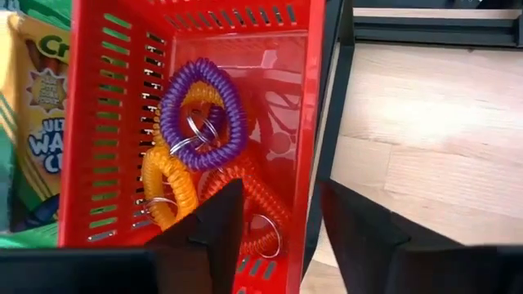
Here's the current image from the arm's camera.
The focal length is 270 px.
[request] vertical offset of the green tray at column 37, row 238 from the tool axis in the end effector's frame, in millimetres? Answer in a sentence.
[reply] According to the wrist camera, the green tray at column 37, row 238 sits relative to the claw's center line at 89 millimetres down.
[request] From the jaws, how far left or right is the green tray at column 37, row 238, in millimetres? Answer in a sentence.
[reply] To line the gripper up with the green tray at column 37, row 238, it needs to move 191 millimetres to the left.
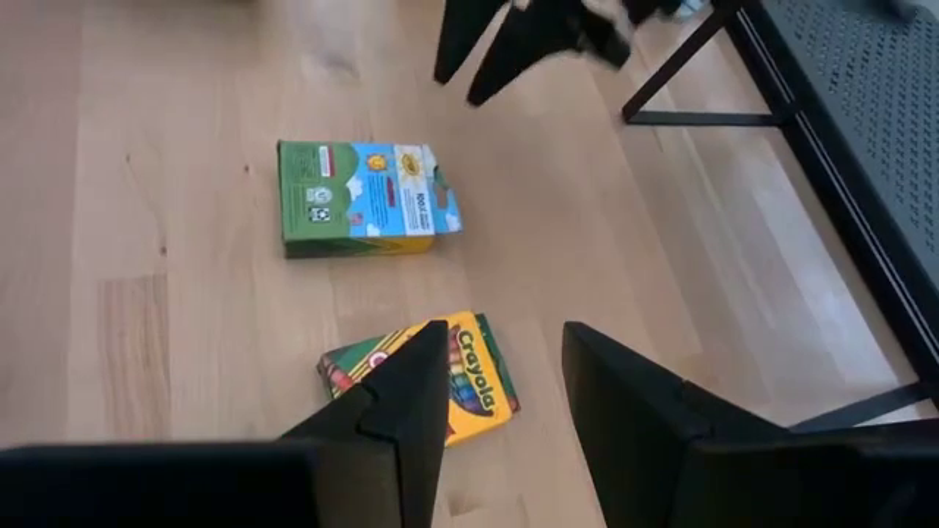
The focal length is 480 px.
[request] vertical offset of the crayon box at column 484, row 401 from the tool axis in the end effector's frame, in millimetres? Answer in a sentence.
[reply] According to the wrist camera, the crayon box at column 484, row 401 sits relative to the claw's center line at 126 millimetres down.
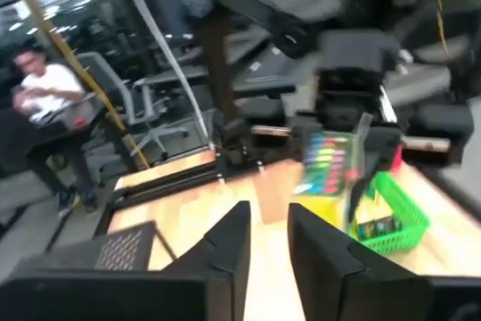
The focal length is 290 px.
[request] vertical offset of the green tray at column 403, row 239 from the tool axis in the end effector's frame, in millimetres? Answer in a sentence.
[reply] According to the wrist camera, the green tray at column 403, row 239 sits relative to the claw's center line at 213 millimetres down.
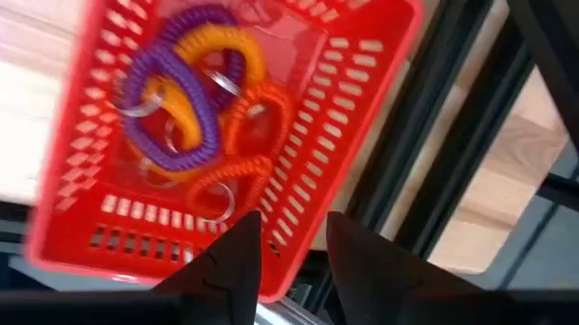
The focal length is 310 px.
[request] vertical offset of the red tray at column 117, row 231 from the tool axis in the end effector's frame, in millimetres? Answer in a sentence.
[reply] According to the wrist camera, the red tray at column 117, row 231 sits relative to the claw's center line at 24 millimetres down.
